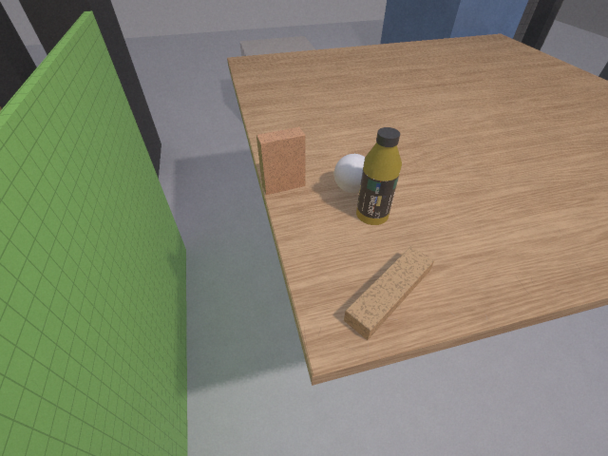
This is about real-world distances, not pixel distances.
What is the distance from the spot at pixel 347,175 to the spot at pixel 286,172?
~10 centimetres

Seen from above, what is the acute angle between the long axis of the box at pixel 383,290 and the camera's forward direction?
~45°

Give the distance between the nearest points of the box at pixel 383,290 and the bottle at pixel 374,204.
~7 centimetres

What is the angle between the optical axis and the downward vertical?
~44°

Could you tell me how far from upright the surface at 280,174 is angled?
~0°

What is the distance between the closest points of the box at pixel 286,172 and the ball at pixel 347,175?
~5 centimetres

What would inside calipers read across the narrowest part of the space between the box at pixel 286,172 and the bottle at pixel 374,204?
~11 centimetres

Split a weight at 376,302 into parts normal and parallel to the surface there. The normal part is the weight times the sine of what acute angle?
~90°

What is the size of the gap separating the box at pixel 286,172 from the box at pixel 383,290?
~22 centimetres

